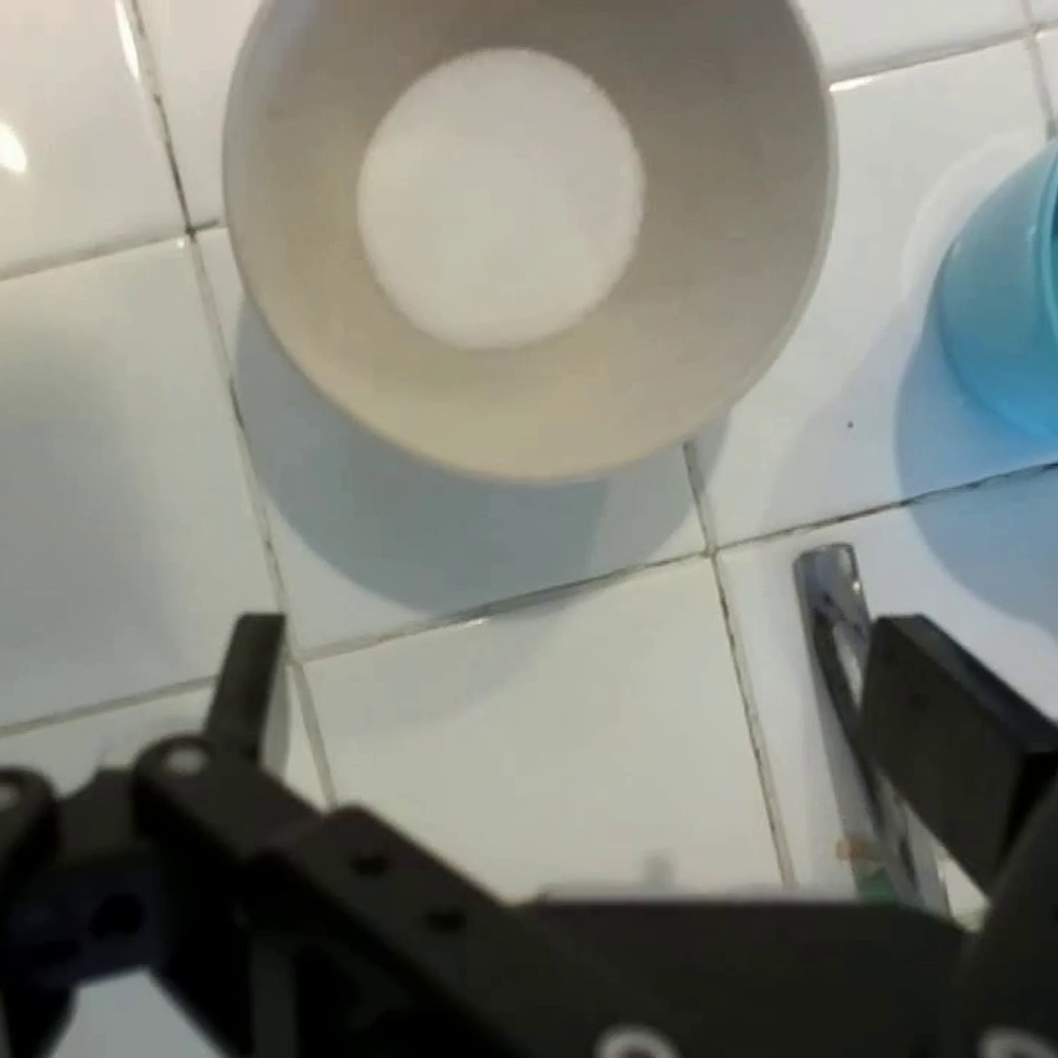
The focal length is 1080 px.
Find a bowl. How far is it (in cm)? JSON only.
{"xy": [553, 406], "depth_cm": 24.9}
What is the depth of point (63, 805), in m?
0.115
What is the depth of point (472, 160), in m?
0.275
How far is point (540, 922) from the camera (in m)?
0.086
